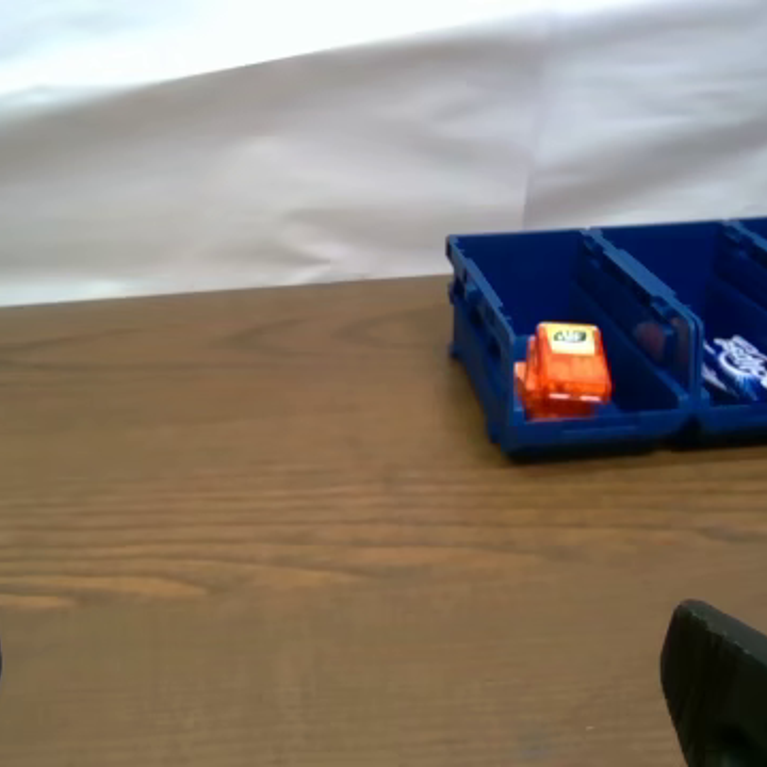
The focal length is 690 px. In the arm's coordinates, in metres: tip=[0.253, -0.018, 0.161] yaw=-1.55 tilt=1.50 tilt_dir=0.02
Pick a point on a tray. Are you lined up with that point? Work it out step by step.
Tray: at (503, 405)
Going straight down, the gripper lands: below the picture
Offset right in the picture ~ 0.083 m
Offset up in the picture ~ 0.263 m
Picture right, in the arm's axes = (cos(yaw), sin(yaw)) = (cos(-1.55), sin(-1.55)) = (0.021, -1.000)
Picture up, in the arm's axes = (-sin(yaw), cos(yaw)) = (1.000, 0.021)
Move = offset right * picture right + offset up * picture up = 0.083 * (0.021, -1.000) + 0.263 * (1.000, 0.021) = (0.265, -0.077) m
Target = tip + move = (0.253, -0.018) + (0.265, -0.077) = (0.518, -0.095) m
Distance to move = sqrt(0.265**2 + (-0.077)**2) = 0.276 m
Lined up (within 0.02 m)? 0.276 >= 0.02, so no
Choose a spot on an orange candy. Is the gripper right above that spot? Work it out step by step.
Orange candy: at (565, 367)
Going straight down, the gripper lands: below the picture
Offset right in the picture ~ 0.122 m
Offset up in the picture ~ 0.290 m
Picture right, in the arm's axes = (cos(yaw), sin(yaw)) = (cos(-1.55), sin(-1.55)) = (0.021, -1.000)
Picture up, in the arm's axes = (-sin(yaw), cos(yaw)) = (1.000, 0.021)
Move = offset right * picture right + offset up * picture up = 0.122 * (0.021, -1.000) + 0.290 * (1.000, 0.021) = (0.293, -0.116) m
Target = tip + move = (0.253, -0.018) + (0.293, -0.116) = (0.546, -0.134) m
Distance to move = sqrt(0.293**2 + (-0.116)**2) = 0.315 m
Lined up (within 0.02 m)? 0.315 >= 0.02, so no
